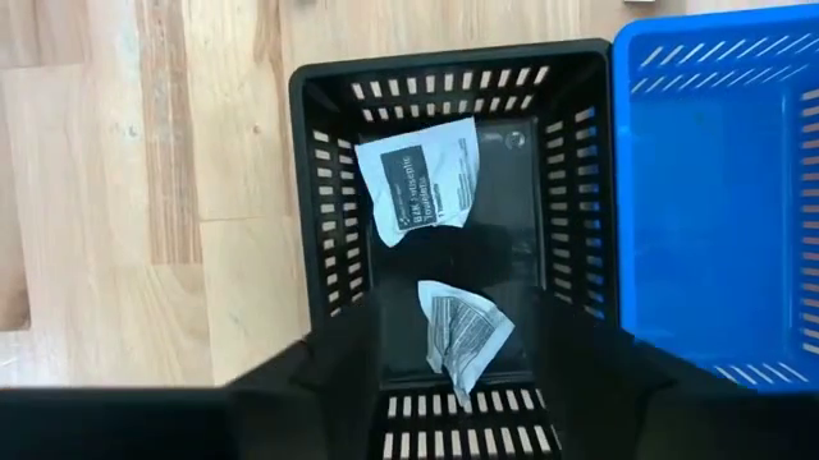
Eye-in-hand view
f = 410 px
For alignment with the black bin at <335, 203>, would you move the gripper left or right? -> Left.
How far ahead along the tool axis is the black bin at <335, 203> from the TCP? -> Close to 6.5 cm.
